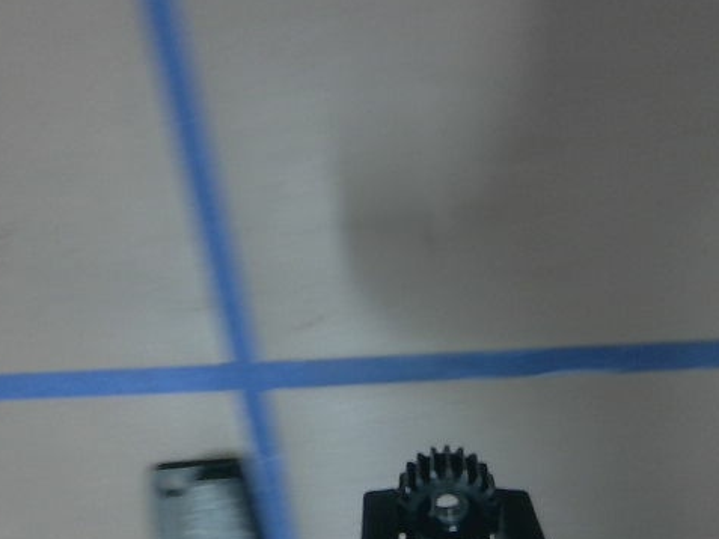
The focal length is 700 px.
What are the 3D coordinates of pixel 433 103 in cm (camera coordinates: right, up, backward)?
(2.1, 4.8, -20.3)

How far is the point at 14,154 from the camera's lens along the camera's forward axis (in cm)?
22.0

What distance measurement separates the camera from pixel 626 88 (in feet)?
0.644

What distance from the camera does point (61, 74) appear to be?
21.2 centimetres

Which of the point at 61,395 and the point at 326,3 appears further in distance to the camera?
the point at 61,395

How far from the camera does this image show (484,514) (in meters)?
0.142

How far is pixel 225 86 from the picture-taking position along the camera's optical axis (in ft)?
0.682

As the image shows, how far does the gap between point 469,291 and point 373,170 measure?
48 mm

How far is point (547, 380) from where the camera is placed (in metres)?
0.225

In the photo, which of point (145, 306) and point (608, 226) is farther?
point (145, 306)

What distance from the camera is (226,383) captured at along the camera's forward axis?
0.236 meters

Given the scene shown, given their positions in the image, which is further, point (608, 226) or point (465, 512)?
point (608, 226)

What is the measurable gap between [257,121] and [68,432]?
0.425ft

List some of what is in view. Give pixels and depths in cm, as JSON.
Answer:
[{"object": "small black bearing gear", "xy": [445, 500], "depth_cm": 15.0}]

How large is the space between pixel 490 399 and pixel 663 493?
69mm

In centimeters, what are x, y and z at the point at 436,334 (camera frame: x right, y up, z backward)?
(2.5, -2.1, -22.4)

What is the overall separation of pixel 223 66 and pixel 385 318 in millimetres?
90

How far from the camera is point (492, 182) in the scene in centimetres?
20.8
